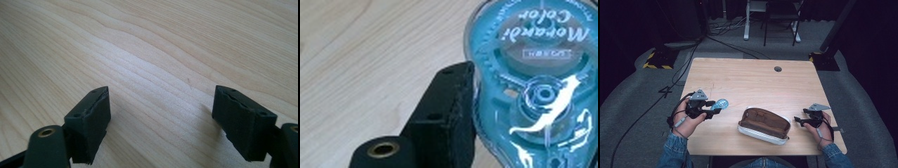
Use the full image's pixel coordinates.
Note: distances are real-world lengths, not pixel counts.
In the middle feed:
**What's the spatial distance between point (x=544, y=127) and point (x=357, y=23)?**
Roughly 246 mm in a straight line.

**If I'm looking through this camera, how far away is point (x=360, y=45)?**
Estimated at 294 mm.

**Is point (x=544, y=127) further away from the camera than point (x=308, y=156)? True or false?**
False

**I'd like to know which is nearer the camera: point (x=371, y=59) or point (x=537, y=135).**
Looks like point (x=537, y=135).

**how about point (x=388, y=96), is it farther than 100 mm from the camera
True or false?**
True

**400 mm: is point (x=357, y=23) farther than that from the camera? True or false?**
False

